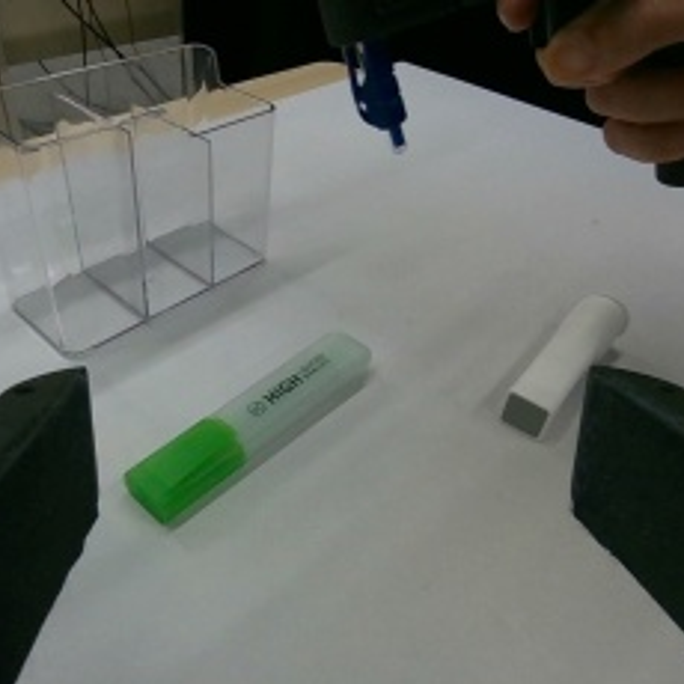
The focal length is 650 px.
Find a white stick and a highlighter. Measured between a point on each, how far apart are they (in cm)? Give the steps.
White stick: at (566, 364), depth ≈ 27.6 cm
Highlighter: at (251, 426), depth ≈ 25.1 cm
Gap across the image ≈ 13.6 cm
Depth gap = 27.6 − 25.1 = 2.5 cm
Total distance = √(gap across the image² + depth gap²) = √(13.6² + 2.5²) = 13.8 cm
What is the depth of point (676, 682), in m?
0.197
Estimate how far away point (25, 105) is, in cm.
27.5
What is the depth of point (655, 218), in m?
0.425
